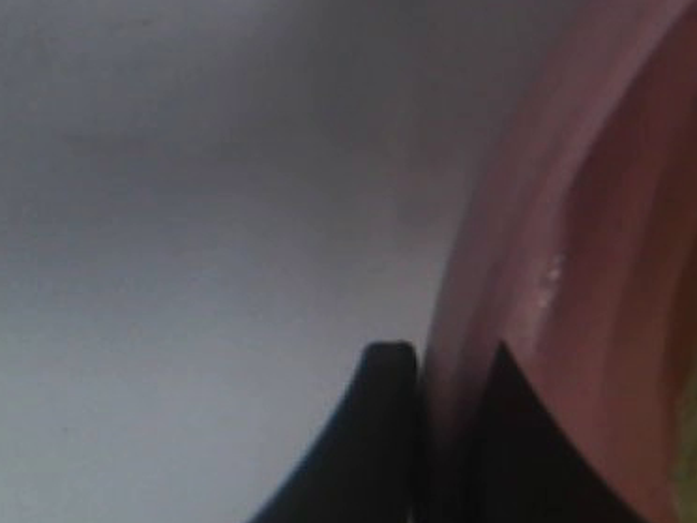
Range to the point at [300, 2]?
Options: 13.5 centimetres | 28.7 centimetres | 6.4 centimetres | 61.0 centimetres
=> 13.5 centimetres
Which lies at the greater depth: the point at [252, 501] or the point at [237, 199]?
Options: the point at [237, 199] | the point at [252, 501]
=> the point at [252, 501]
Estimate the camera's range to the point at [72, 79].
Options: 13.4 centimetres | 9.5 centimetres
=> 13.4 centimetres
